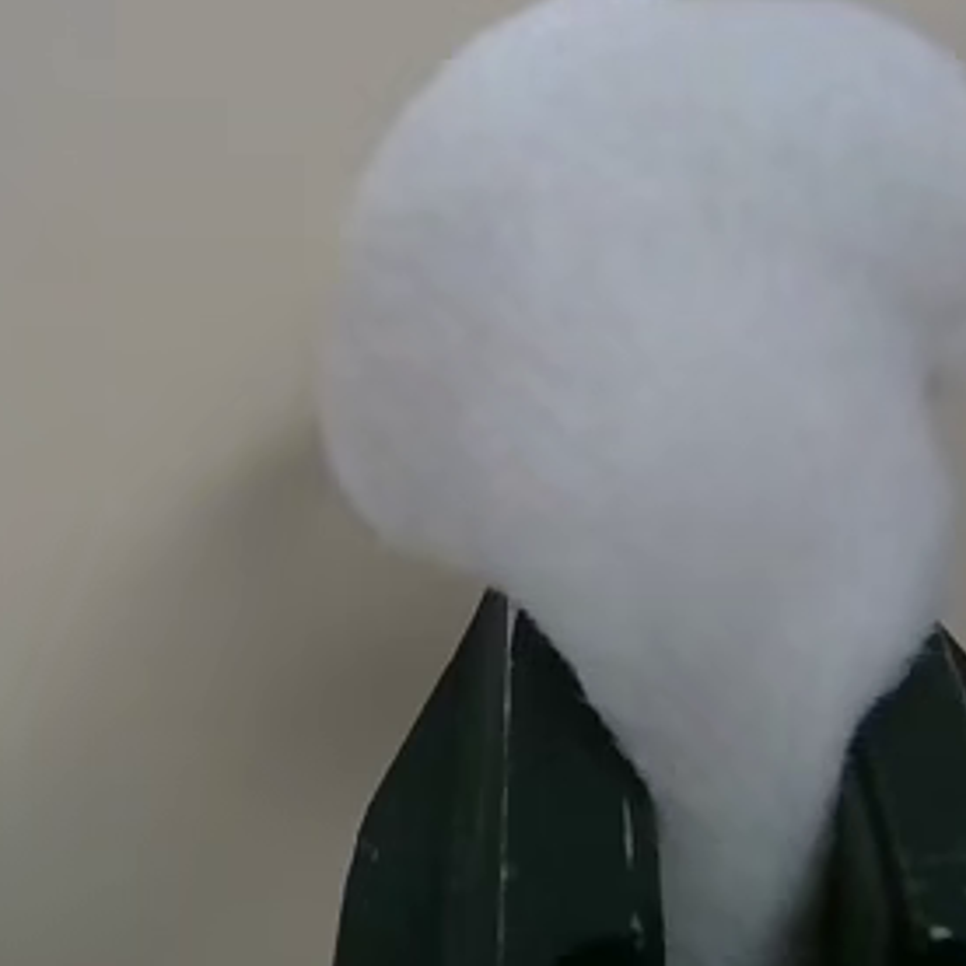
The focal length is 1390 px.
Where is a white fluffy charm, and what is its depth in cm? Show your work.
Pixel: (684, 243)
Endpoints: (324, 400), (939, 601)
Size in the image = sqrt((939 - 324)^2 + (601 - 400)^2) = 647 px
Actual size: about 3.5 cm
Distance from the camera = focal length * actual size / size in the image = 1390 * 3.5 / 647 = 7.5 cm
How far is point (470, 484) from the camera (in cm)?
7.1
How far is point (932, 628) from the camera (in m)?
0.071
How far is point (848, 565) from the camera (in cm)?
6.7
